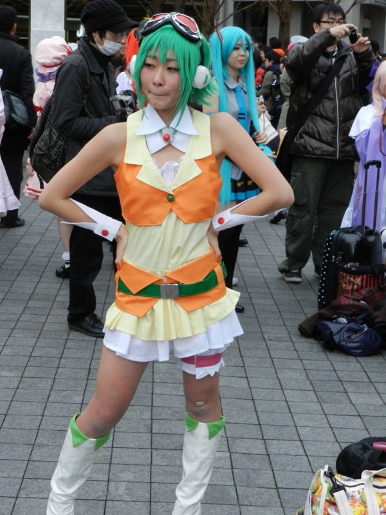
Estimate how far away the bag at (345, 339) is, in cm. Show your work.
Opposite edges: (317, 327), (381, 345)
True size ≈ 35.1 cm
Apparent size = √((381 - 317)² + (345 - 327)²) = 66 px
Focal length ≈ 890 px
Distance = focal length · true size / apparent size = 890 · 35.1 / 66 = 473.3 cm
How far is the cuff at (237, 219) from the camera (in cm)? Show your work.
Opposite edges: (215, 231), (267, 214)
True size ≈ 15.1 cm
Apparent size = √((267 - 215)² + (231 - 214)²) = 55 px
Distance = focal length · true size / apparent size = 890 · 15.1 / 55 = 244.3 cm
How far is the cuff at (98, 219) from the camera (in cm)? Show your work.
Opposite edges: (63, 222), (113, 240)
True size ≈ 14.6 cm
Apparent size = √((113 - 63)² + (240 - 222)²) = 53 px
Distance = focal length · true size / apparent size = 890 · 14.6 / 53 = 245.2 cm
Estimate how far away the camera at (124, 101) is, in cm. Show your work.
Opposite edges: (110, 102), (136, 102)
True size ≈ 13.1 cm
Apparent size = 136 - 110 = 26 px
Distance = focal length · true size / apparent size = 890 · 13.1 / 26 = 448.4 cm
